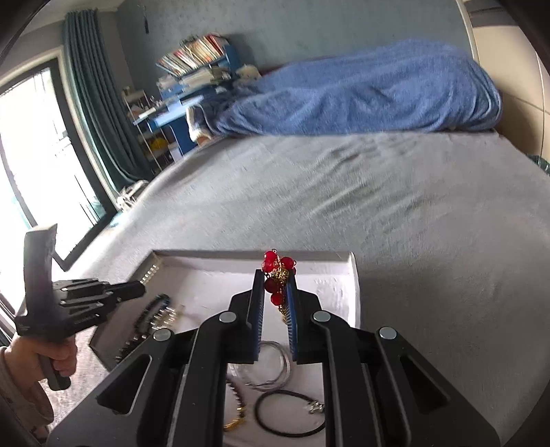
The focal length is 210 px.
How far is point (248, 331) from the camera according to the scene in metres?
0.076

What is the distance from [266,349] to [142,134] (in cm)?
224.4

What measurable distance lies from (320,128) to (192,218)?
573mm

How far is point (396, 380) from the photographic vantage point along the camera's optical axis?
4.0 centimetres

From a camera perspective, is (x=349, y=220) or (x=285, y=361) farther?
(x=349, y=220)

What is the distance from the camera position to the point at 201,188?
1.763 feet

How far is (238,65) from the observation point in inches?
49.76

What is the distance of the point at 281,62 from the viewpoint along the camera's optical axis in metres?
1.234

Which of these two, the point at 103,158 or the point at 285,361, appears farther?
the point at 103,158

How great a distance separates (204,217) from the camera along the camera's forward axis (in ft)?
1.343

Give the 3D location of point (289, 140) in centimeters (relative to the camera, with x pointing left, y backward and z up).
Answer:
(-6.1, -72.3, 30.8)

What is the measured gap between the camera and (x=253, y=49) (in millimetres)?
1203

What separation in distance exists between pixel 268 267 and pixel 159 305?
0.214m

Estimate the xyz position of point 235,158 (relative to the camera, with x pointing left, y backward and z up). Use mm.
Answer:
(120, -667, 221)

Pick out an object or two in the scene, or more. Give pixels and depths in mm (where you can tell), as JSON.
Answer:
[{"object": "window", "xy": [38, 144]}, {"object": "blue blanket", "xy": [361, 96], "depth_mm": 616}, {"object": "blue shelf", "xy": [182, 100], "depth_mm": 1195}, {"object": "big bed", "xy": [395, 213], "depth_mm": 273}]

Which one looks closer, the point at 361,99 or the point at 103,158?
the point at 361,99

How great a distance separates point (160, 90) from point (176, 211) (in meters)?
1.693

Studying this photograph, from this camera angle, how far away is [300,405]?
4.70 inches
